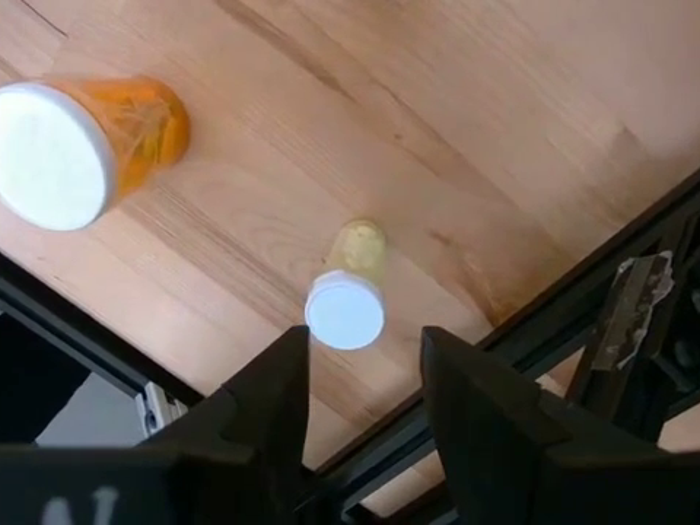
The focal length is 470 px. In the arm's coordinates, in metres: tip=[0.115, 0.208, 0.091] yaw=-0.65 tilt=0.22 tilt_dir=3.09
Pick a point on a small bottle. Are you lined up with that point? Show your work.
Small bottle: pixel (346, 299)
Where the gripper would land: (395, 199)
Error right in the picture ~ -0.011 m
Error up in the picture ~ -0.012 m
Picture right, in the arm's axes = (cos(yaw), sin(yaw)) = (cos(-0.65), sin(-0.65)) = (0.796, -0.605)
Picture up, in the arm's axes = (-sin(yaw), cos(yaw)) = (0.605, 0.796)
Move = error right * picture right + error up * picture up = -0.011 * (0.796, -0.605) + (-0.012) * (0.605, 0.796) = (-0.016, -0.003) m
Goal = tip + move = (0.115, 0.208) + (-0.016, -0.003) = (0.099, 0.205) m
Length of the move = sqrt((-0.016)**2 + (-0.003)**2) = 0.016 m
Lined up (within 0.02 m)? 0.016 < 0.02, so yes
